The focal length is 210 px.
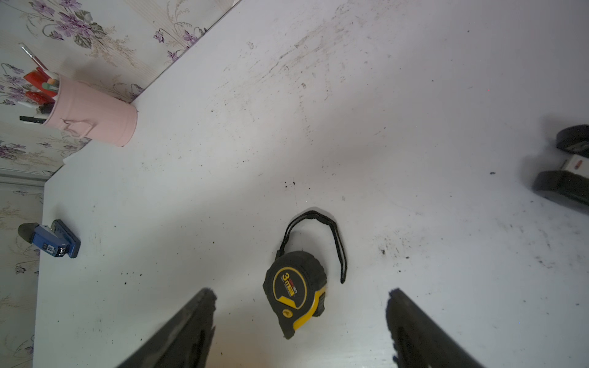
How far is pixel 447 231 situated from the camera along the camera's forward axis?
18.7 cm

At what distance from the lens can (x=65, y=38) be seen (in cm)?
36.4

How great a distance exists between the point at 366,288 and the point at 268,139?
0.20 metres

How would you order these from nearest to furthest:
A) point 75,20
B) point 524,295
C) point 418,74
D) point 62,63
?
point 524,295
point 418,74
point 75,20
point 62,63

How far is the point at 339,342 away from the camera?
21.1cm

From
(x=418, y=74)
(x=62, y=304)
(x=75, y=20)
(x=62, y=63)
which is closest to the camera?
(x=418, y=74)

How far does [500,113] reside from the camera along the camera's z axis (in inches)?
7.24

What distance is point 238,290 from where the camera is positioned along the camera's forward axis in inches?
10.63

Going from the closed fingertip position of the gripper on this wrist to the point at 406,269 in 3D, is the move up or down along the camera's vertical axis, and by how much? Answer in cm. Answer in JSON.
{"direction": "down", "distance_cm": 2.6}

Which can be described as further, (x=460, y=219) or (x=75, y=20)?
(x=75, y=20)

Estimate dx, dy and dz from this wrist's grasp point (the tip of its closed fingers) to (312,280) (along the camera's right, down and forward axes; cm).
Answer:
(1.5, 3.6, 10.3)

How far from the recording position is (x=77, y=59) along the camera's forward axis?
1.296 feet

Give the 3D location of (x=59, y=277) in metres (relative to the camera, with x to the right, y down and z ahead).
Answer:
(-0.549, 0.205, 0.479)

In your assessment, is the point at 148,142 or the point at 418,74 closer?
the point at 418,74

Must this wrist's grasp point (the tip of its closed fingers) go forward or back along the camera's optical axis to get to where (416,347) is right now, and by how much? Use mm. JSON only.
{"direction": "back", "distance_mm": 21}

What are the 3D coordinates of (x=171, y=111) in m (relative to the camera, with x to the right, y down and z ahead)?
(-0.239, -0.127, 0.394)

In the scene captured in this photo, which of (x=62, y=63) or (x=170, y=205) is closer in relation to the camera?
(x=170, y=205)

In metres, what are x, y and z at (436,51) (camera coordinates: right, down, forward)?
(0.145, -0.127, 0.214)

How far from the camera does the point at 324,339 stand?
0.712ft

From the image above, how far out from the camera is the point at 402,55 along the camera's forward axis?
0.23 m

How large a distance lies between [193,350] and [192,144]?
329 mm

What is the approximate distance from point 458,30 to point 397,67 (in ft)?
0.20

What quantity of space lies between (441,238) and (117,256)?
1.725 feet

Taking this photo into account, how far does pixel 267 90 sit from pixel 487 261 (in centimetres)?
30.5

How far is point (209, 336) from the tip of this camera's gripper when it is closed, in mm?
42

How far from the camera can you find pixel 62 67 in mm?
401

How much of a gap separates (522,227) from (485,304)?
6.6 cm
